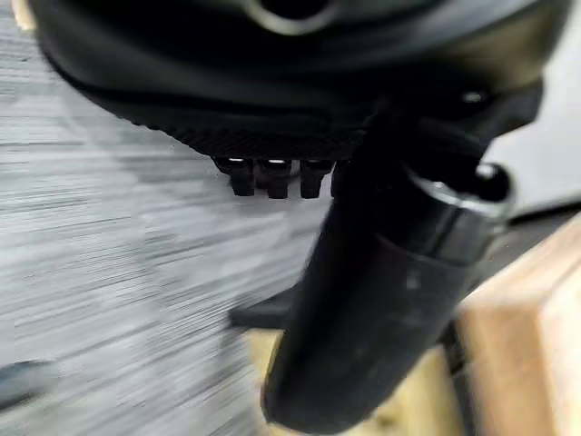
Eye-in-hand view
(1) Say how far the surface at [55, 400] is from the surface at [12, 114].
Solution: Around 54.9 centimetres, point to point.
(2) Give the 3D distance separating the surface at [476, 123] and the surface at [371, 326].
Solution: The distance is about 4.6 centimetres.
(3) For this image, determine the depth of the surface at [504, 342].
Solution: About 20.4 centimetres from the camera.
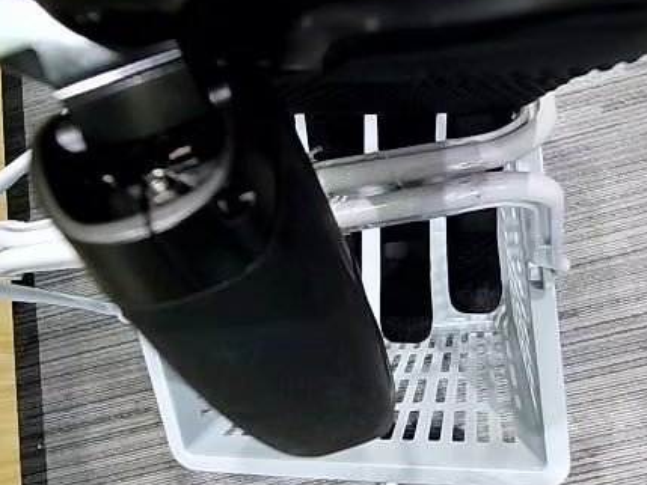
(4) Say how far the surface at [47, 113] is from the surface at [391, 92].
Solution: Around 87.4 centimetres, point to point.
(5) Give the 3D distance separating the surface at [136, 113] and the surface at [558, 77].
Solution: The distance is about 5.8 centimetres.
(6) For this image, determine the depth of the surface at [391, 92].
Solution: About 7.2 centimetres from the camera.
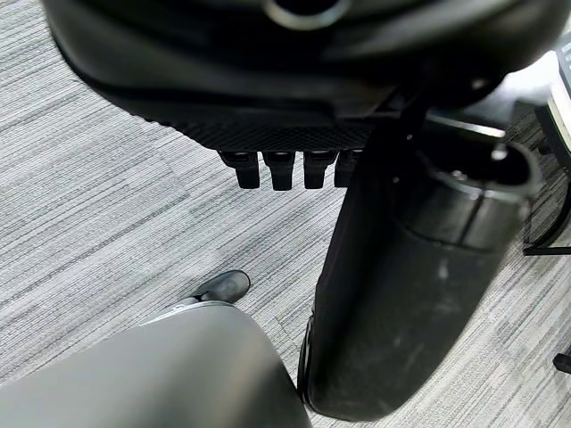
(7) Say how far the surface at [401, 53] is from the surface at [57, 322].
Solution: Around 67.9 centimetres, point to point.
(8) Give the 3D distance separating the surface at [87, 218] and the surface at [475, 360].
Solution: The distance is about 98.6 centimetres.
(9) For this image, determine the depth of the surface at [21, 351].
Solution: About 47.6 centimetres from the camera.
